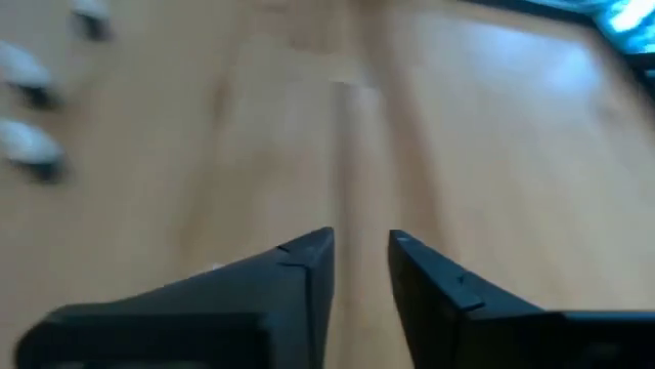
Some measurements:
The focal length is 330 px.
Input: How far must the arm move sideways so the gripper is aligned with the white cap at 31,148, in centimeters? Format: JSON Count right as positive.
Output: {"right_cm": -18}
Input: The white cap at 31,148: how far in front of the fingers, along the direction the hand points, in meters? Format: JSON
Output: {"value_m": 0.09}
